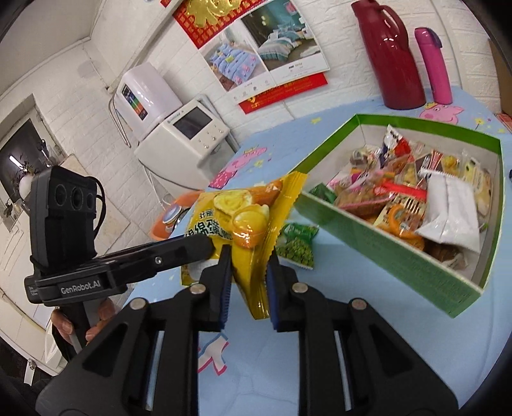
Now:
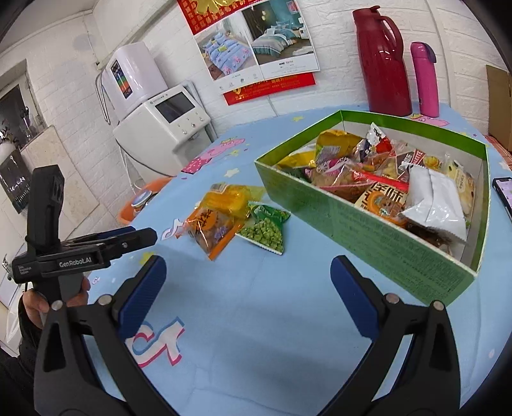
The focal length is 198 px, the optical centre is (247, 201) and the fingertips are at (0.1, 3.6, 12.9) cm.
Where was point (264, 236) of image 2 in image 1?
[296, 254]
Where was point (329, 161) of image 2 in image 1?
[351, 175]
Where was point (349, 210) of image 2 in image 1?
[371, 232]
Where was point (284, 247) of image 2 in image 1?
[315, 262]
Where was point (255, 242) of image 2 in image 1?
[288, 259]
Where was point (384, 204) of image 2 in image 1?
[404, 219]
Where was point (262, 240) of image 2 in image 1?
[294, 257]
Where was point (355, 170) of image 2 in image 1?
[376, 184]
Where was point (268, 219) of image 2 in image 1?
[298, 238]
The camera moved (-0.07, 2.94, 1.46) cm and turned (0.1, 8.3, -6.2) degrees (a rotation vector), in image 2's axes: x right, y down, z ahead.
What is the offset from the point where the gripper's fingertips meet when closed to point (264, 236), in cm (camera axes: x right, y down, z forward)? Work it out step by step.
In image 1: (296, 254)
Lens distortion: too large to triangulate
Depth by eye ~ 21.8 cm
Right of the camera = (x - centre x) * depth / focal length = (264 - 247) * 21.8 / 198 = 1.9 cm
Down from the camera = (y - centre y) * depth / focal length = (236 - 201) * 21.8 / 198 = 3.9 cm
From the fingertips = (right, down, depth) - fingertips = (1.9, 3.9, 21.8) - (0.1, 3.6, 12.9) = (1.8, 0.3, 8.9) cm
Would the fingertips close on that exact spot? no
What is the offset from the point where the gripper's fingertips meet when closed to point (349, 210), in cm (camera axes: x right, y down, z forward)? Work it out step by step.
In image 1: (371, 232)
Lens distortion: too large to triangulate
Depth by eye ~ 14.1 cm
Right of the camera ~ 8.1 cm
Down from the camera ~ 0.7 cm
From the fingertips = (right, down, depth) - fingertips = (8.1, 0.7, 14.1) - (0.1, 3.6, 12.9) = (8.0, -2.9, 1.2) cm
Would the fingertips close on that exact spot? no
